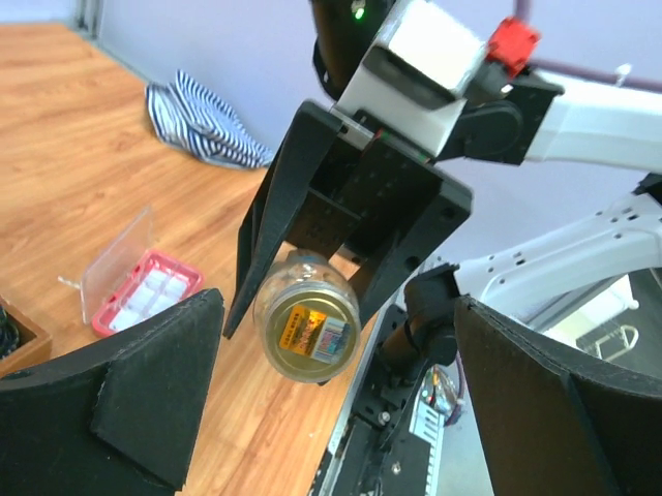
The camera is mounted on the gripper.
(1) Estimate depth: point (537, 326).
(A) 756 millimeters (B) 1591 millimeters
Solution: (A)
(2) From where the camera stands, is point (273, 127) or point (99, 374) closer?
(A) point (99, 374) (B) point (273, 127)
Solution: (A)
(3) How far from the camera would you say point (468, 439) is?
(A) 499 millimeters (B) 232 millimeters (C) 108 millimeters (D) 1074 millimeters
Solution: (A)
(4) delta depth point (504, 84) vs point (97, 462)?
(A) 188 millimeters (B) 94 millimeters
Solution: (B)
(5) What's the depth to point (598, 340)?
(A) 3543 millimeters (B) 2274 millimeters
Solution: (B)
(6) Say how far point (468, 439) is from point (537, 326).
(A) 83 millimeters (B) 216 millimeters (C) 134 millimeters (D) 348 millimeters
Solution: (D)
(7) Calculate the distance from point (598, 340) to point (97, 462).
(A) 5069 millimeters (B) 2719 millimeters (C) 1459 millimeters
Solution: (B)
